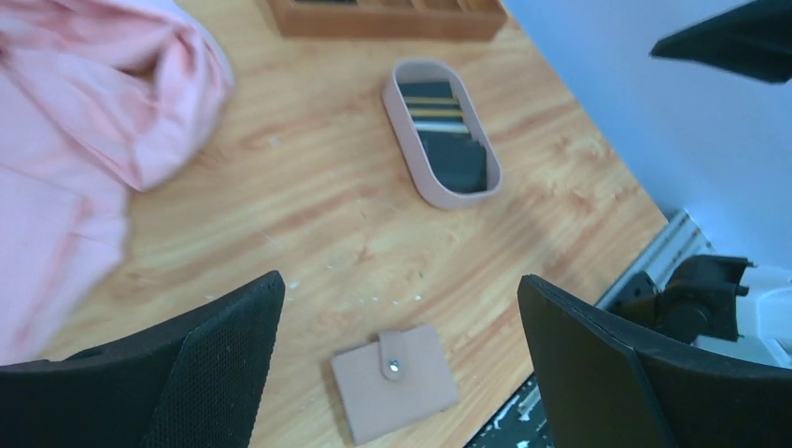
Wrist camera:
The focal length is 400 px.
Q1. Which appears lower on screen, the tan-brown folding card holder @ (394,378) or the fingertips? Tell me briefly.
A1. In the photo, the tan-brown folding card holder @ (394,378) appears lower than the fingertips.

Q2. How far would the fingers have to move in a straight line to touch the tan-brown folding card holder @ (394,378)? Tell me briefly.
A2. I estimate 234 millimetres.

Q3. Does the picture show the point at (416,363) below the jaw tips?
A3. Yes.

